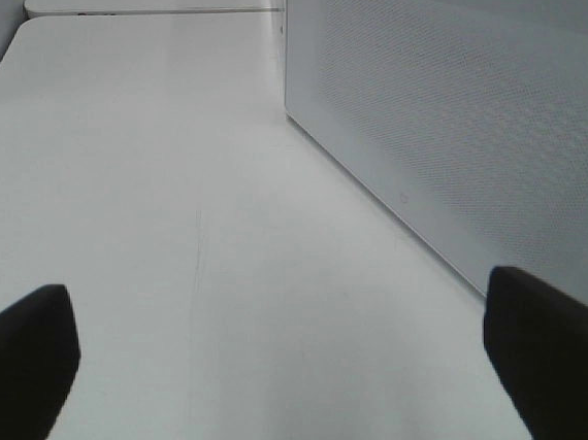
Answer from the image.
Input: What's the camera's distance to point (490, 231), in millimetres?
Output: 355
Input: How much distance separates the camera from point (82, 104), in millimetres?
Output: 543
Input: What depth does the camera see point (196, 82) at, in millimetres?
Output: 568
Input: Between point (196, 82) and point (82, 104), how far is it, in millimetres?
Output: 125
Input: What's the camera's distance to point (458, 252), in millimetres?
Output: 403
